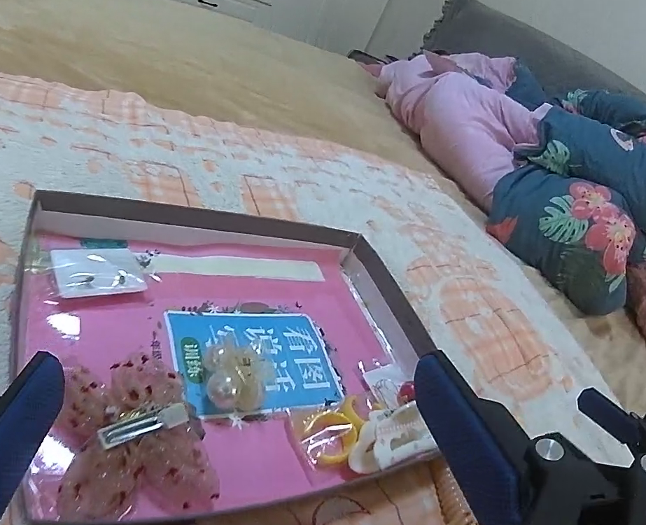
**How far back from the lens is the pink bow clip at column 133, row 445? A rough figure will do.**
~18 cm

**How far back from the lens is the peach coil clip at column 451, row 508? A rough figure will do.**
~26 cm

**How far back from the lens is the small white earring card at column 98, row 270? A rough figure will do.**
~26 cm

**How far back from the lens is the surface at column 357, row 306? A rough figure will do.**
~40 cm

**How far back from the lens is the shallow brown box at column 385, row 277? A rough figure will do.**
~40 cm

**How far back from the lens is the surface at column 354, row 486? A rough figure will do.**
~25 cm

